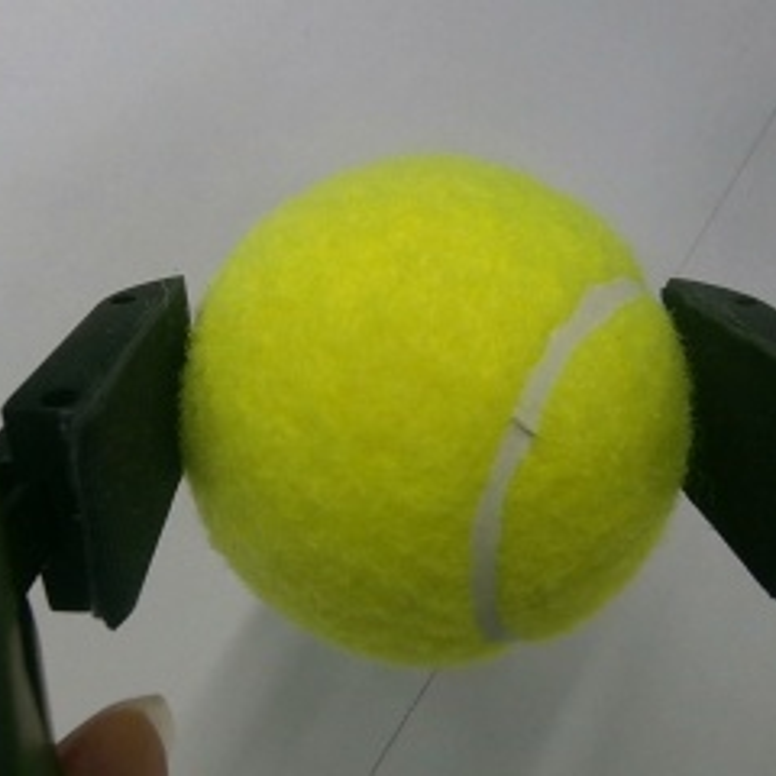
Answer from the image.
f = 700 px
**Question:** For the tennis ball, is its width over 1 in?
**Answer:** yes

